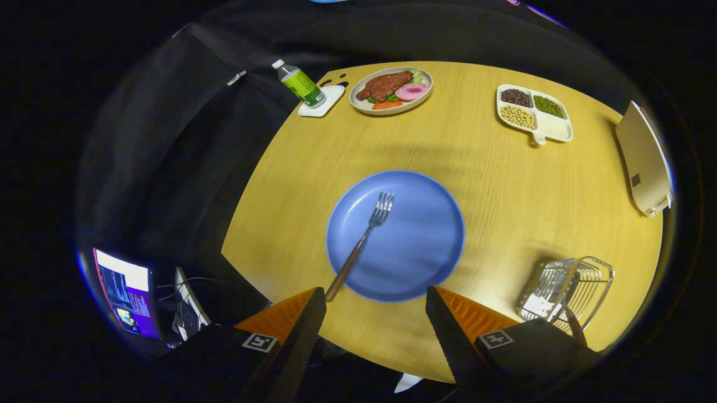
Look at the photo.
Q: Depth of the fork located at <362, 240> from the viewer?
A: Around 29.7 cm.
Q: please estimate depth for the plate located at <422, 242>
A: Around 26.8 cm.
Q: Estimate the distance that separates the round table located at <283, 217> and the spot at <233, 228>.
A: Around 23.7 cm.
